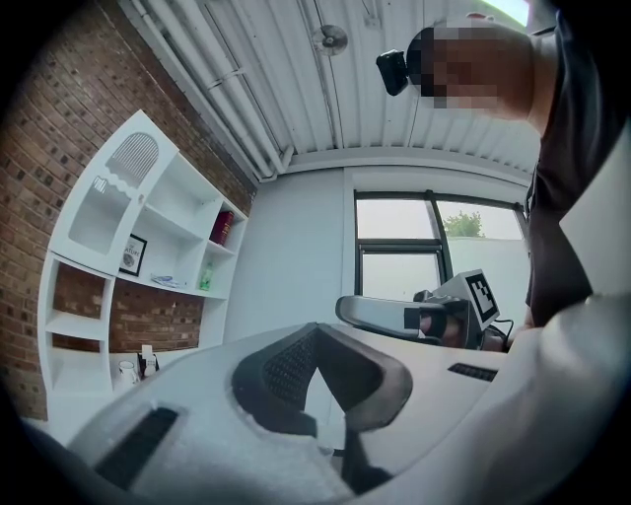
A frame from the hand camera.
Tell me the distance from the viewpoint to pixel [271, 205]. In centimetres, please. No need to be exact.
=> 159 centimetres.
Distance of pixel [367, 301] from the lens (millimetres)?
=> 117 millimetres.
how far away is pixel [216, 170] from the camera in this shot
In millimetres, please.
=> 1101 millimetres.
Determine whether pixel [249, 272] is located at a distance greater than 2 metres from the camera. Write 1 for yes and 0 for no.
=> 0
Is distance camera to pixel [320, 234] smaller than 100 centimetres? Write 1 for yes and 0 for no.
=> 0
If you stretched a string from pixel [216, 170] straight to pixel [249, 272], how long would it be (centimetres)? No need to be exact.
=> 101 centimetres.
